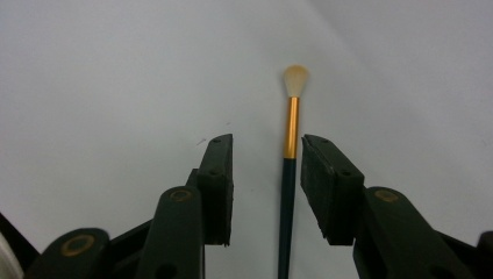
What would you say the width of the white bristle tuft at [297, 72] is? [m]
0.011
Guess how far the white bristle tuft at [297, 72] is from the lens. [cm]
14.5
